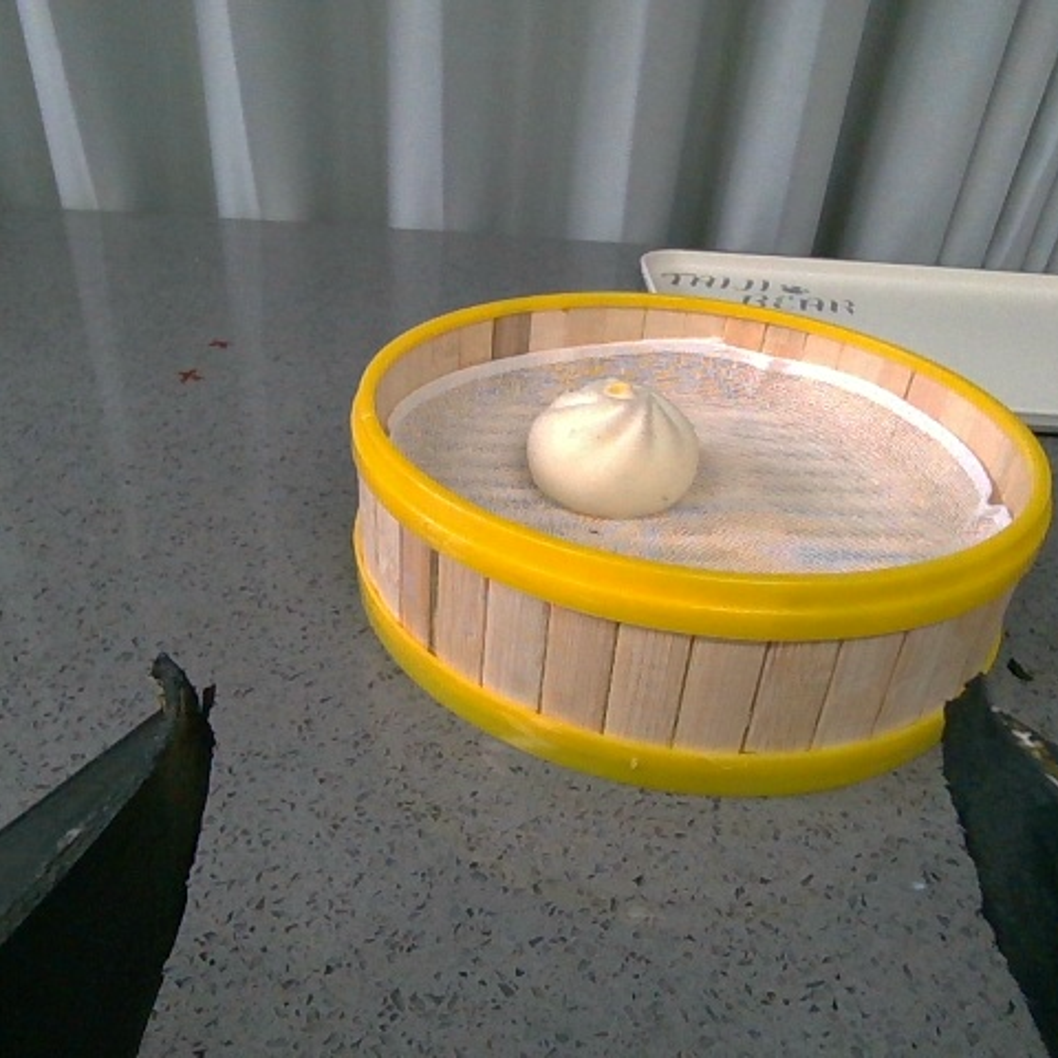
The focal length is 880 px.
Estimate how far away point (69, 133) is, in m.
0.705
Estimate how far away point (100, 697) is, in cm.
25.3
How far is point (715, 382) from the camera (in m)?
0.386
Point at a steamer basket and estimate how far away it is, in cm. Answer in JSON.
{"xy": [631, 671], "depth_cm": 21.5}
